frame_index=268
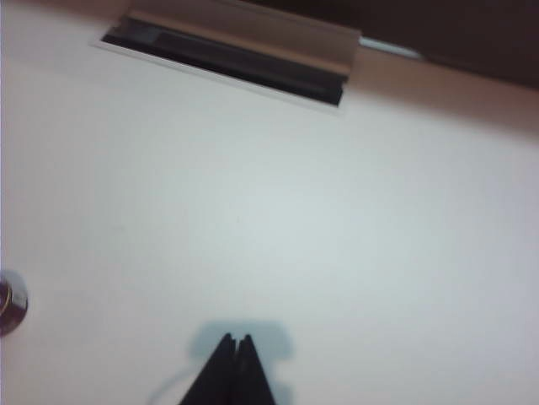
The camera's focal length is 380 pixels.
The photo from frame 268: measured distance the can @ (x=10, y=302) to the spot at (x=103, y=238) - 104mm.
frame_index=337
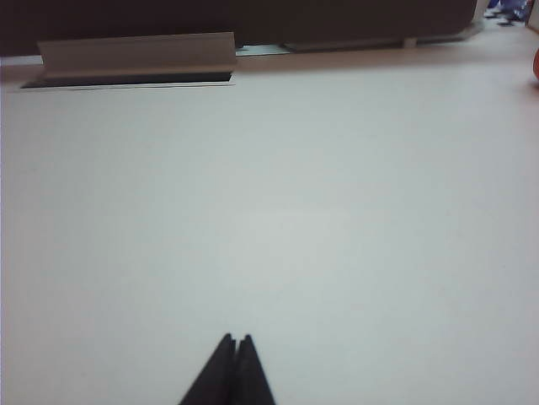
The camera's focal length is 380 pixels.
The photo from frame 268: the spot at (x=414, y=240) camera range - 435mm.
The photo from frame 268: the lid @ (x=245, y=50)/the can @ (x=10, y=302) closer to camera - The can.
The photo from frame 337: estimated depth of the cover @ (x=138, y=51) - 706mm.
